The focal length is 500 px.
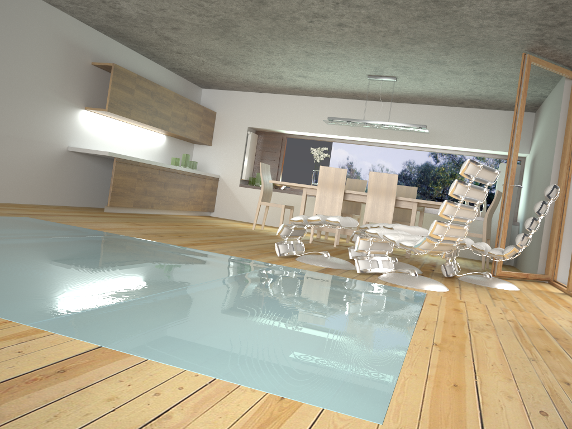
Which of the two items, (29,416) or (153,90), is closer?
(29,416)

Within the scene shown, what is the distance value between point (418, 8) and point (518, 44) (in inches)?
51.4

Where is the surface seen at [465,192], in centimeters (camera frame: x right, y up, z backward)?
(128, 5, -354)

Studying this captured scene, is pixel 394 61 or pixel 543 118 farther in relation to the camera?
pixel 394 61

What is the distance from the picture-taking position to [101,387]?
1165 mm

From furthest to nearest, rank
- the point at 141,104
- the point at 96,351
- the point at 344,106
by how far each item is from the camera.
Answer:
the point at 344,106
the point at 141,104
the point at 96,351

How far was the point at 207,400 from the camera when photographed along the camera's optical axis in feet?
3.88

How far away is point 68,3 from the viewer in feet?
19.3

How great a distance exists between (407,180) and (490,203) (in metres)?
1.42

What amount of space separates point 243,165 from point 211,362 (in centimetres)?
808

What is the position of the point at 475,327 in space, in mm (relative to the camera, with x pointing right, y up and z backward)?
(961, -650, -2515)

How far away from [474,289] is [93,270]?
2987 mm

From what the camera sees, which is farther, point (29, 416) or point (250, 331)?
point (250, 331)

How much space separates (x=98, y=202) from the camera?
24.0 feet

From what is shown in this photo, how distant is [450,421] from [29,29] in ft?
20.4

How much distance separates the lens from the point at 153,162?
7.39 meters

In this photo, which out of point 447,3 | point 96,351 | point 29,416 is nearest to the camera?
point 29,416

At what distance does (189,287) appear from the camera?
2.48 m

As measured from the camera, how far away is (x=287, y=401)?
48.9 inches

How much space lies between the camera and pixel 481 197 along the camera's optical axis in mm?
3754

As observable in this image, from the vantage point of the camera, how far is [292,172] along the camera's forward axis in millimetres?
9516

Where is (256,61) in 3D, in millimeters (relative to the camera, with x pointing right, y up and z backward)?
(-435, 2014, -7203)

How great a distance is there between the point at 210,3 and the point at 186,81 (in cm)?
405
